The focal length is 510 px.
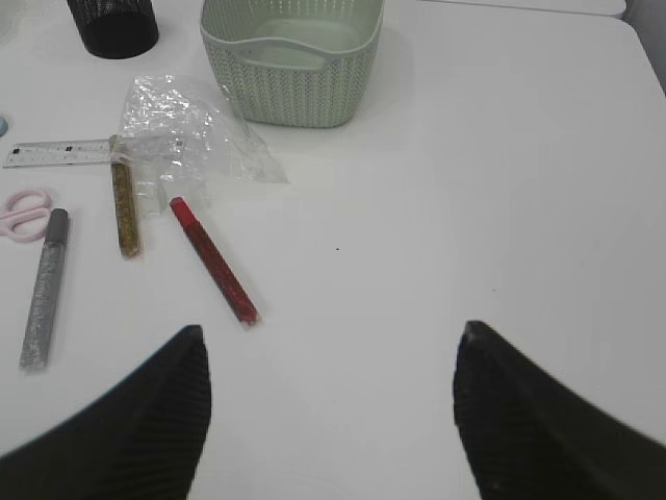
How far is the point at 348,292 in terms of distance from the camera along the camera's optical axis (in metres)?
0.381

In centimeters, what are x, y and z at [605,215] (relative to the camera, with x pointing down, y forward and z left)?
(-1.3, 43.0, -22.5)

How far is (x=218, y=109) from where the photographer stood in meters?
0.495

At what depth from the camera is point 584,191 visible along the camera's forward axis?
44.6 cm

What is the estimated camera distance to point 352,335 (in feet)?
1.181

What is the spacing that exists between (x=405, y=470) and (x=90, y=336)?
0.745 feet

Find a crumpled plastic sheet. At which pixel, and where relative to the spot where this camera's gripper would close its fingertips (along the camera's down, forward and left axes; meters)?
(187, 125), offset (-0.124, 0.360, 0.137)

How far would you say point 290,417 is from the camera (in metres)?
0.326

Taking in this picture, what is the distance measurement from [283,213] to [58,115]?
0.246m

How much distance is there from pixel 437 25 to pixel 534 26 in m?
0.112

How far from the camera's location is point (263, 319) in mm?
366

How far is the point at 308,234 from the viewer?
1.348 ft

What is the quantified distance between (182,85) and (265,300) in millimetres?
261

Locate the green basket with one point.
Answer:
(291, 56)

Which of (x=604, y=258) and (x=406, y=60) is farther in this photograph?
(x=406, y=60)

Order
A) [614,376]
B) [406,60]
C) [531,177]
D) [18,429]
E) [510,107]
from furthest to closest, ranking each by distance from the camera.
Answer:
1. [406,60]
2. [510,107]
3. [531,177]
4. [614,376]
5. [18,429]

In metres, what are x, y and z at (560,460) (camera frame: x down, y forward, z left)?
(0.031, 0.070, -0.030)

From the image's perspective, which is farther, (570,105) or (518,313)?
(570,105)

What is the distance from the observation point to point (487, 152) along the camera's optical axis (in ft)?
1.547
